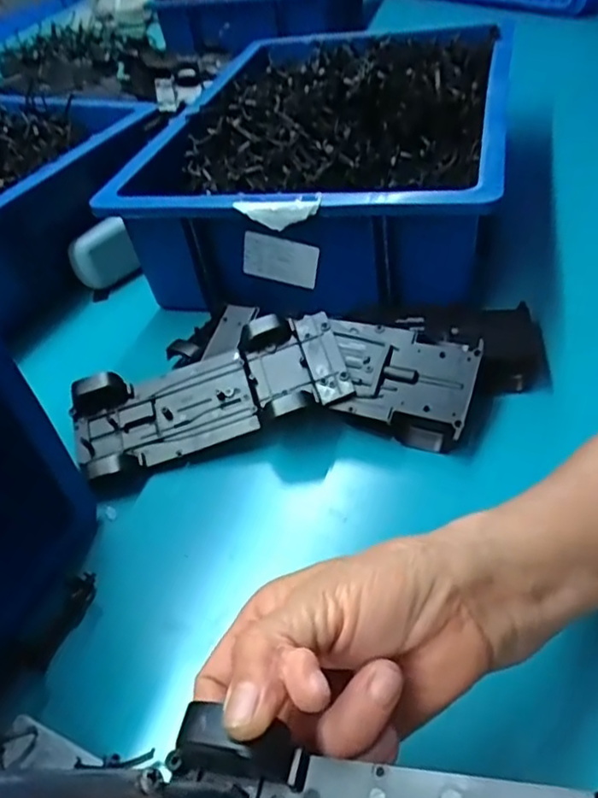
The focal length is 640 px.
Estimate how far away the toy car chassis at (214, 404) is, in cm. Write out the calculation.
Edge pixels: (74, 429), (335, 337)
True size ≈ 19.4 cm
Apparent size = √((335 − 74)² + (429 − 337)²) = 277 px
Depth = focal length × true size ÷ apparent size = 640 × 19.4 ÷ 277 = 44.8 cm
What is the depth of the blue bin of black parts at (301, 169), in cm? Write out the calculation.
Edge pixels: (91, 202), (504, 176)
True size ≈ 40.6 cm
Apparent size = √((504 − 91)² + (202 − 176)²) = 414 px
Depth = focal length × true size ÷ apparent size = 640 × 40.6 ÷ 414 = 62.8 cm
